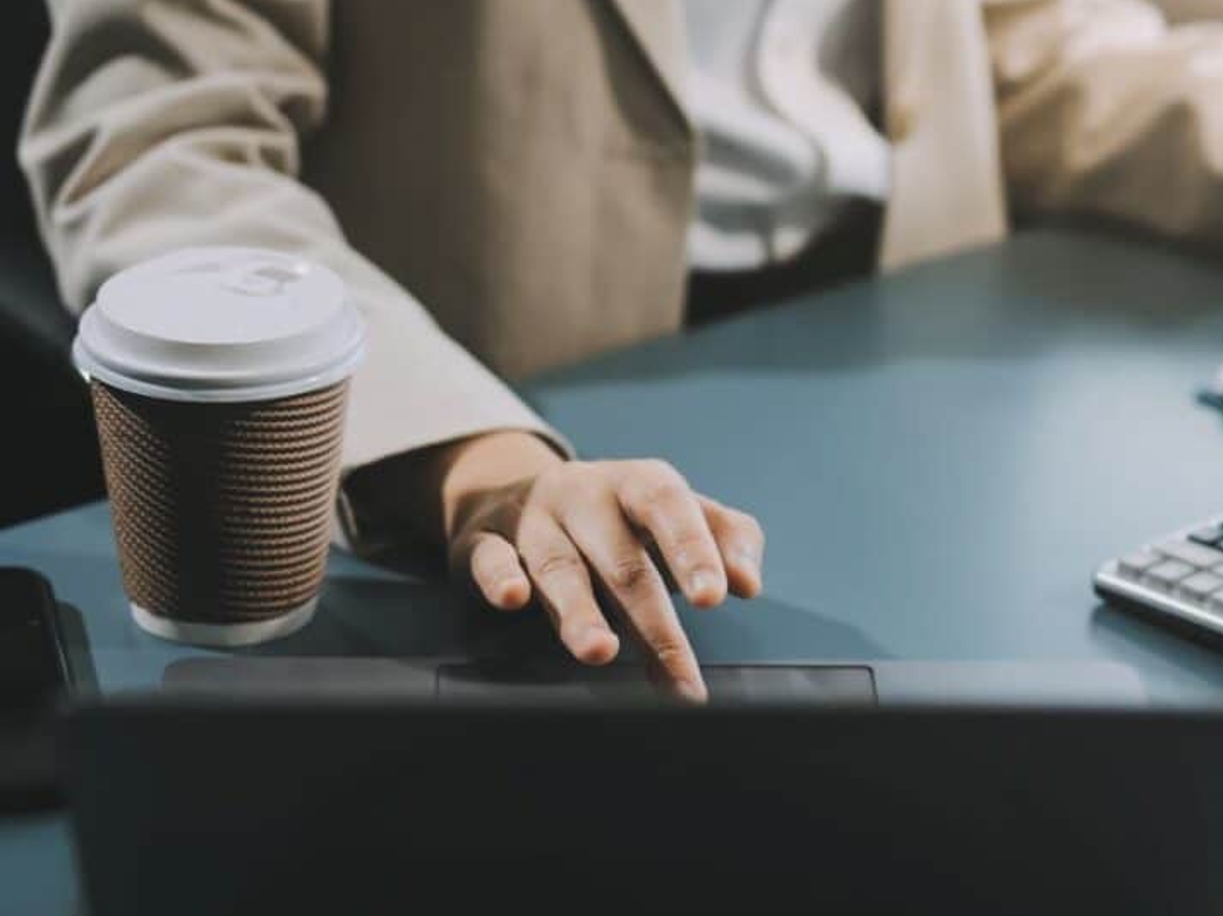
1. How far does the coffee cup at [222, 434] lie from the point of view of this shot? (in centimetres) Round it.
81 cm.
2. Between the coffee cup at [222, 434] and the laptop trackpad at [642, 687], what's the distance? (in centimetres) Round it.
14 cm.
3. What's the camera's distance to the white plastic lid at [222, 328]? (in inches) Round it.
32 in.
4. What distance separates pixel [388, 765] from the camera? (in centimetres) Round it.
63 cm.
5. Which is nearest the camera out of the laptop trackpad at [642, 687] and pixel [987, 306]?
The laptop trackpad at [642, 687].
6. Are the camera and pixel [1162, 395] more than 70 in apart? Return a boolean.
False
